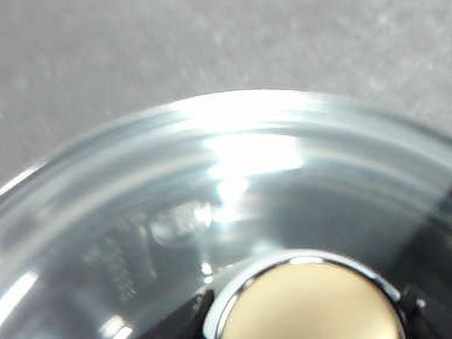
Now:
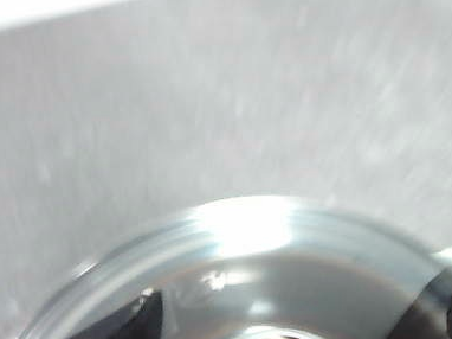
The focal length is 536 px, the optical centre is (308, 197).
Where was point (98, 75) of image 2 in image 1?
[54, 2]
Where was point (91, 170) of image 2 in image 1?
[50, 106]
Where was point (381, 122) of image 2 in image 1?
[379, 49]
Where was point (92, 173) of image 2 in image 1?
[51, 110]
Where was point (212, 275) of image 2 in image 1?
[196, 206]
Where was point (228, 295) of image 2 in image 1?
[217, 228]
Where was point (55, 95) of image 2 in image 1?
[4, 25]
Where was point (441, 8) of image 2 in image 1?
out of view
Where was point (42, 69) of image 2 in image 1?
out of view
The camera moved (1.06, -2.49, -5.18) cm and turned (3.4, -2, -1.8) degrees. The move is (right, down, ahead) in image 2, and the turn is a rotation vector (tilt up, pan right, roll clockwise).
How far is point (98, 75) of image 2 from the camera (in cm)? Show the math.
Same point in image 1: (54, 2)
Lens distortion: small
With the camera's turn undone = (54, 2) rotated by (-3.4, 2, 1.8) degrees = (87, 33)
Parallax in y = 33 - 75 = -42 px
Pixels from centre = 33 - 197 = -164 px
Depth = (focal length * move down - pixels from centre * move ahead) / parallax = (536 * (-2.49) - (-164) * (-5.18)) / (-42) = (-1334.64 - 849.52) / (-42) = -2184.16 / (-42) = 52.0 cm
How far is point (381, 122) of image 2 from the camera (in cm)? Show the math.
Same point in image 1: (379, 49)
Lens distortion: small
With the camera's turn undone = (379, 49) rotated by (-3.4, 2, 1.8) degrees = (401, 85)
Parallax in y = 85 - 122 = -37 px
Pixels from centre = 85 - 197 = -112 px
Depth = (focal length * move down - pixels from centre * move ahead) / parallax = (536 * (-2.49) - (-112) * (-5.18)) / (-37) = (-1334.64 - 580.16) / (-37) = -1914.8 / (-37) = 51.8 cm
